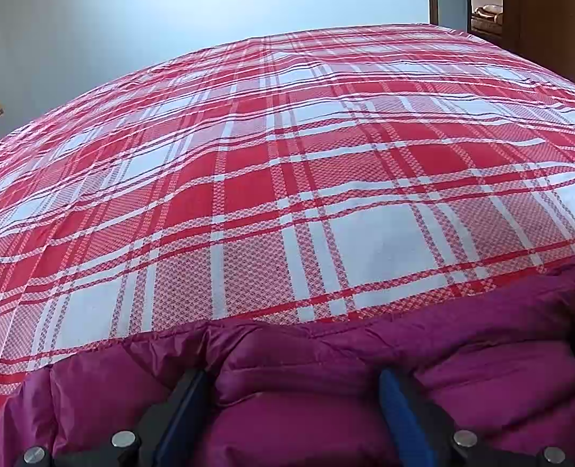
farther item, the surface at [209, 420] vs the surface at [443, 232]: The surface at [443, 232]
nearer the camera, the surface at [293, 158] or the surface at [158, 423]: The surface at [158, 423]
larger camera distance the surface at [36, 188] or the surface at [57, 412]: The surface at [36, 188]
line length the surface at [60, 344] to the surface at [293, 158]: 0.179 m
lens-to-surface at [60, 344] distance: 0.129 m
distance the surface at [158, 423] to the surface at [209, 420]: 0.024 m
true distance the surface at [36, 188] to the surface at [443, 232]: 0.398 m
